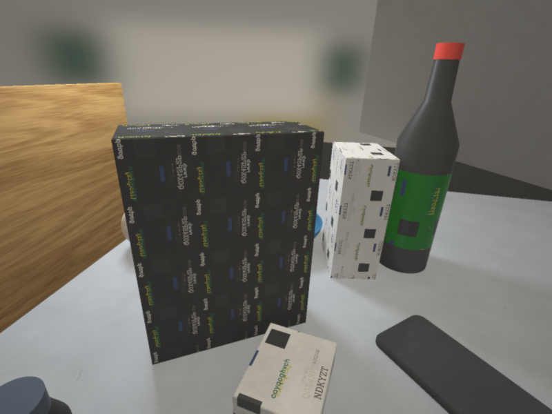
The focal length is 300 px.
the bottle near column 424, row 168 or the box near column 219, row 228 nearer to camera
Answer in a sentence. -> The box is nearer the lens.
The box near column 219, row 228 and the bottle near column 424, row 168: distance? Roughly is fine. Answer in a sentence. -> That's roughly 11 in.
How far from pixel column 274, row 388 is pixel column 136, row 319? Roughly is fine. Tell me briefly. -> Close to 7 in.
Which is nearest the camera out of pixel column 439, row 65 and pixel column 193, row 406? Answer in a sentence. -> Pixel column 193, row 406 is closer.
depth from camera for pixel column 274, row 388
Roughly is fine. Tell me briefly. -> Looks like 10 in.
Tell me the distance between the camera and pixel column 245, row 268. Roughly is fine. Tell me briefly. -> Somewhere near 11 in.
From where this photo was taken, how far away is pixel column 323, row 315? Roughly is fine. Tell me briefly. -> 14 in or so.
